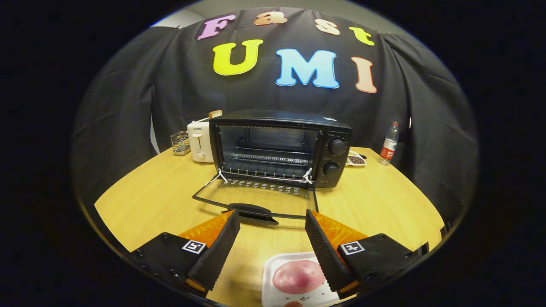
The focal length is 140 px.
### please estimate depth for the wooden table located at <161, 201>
Estimated at 263 mm.

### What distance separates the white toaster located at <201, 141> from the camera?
The white toaster located at <201, 141> sits about 410 mm away.

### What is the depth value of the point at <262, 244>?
Somewhere near 198 mm.

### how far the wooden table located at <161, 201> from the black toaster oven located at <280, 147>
They're about 424 mm apart.

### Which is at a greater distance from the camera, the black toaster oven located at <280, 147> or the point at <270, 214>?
The black toaster oven located at <280, 147> lies farther out.

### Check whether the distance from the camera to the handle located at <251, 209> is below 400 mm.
Yes

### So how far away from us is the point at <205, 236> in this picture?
Close to 81 mm.

